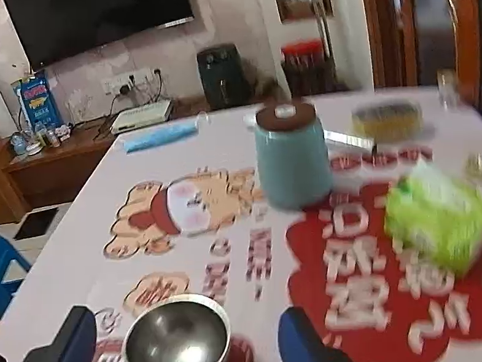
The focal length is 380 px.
Suppose you trimmed away the left half of the picture. Would most of the green packet at x=439, y=214 remain?
Options: yes | no
Answer:
yes
If the green packet at x=439, y=214 is struck on the side facing away from the teal canister, which way does it get knocked from the camera's view, left or right?
Options: left | right
Answer:
left
In a y-up frame laid over the photo, is the y component of the offset vector from the green packet at x=439, y=214 toward the teal canister negative or positive?
Options: negative | positive
Answer:
positive
